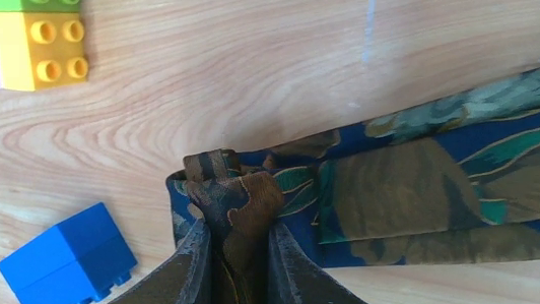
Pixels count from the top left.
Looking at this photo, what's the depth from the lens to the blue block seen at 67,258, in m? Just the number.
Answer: 0.209
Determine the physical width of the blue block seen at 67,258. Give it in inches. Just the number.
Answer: 1.6
